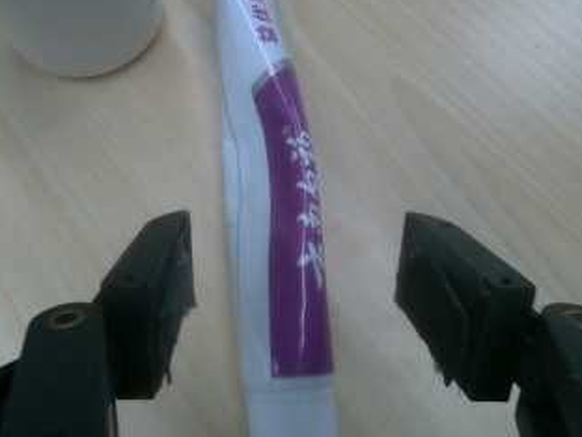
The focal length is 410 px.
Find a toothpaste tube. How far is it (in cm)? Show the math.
Pixel: (275, 225)
Edge pixels: (228, 216), (318, 208)
Apparent size = √((318 − 228)² + (216 − 208)²) = 90 px
Actual size ≈ 3.2 cm
Distance from the camera = focal length × actual size ÷ apparent size = 410 × 3.2 ÷ 90 = 14.6 cm
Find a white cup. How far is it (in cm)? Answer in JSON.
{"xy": [79, 30], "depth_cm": 15.6}
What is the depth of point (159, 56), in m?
0.188
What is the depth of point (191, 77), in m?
0.185
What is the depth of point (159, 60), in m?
0.187
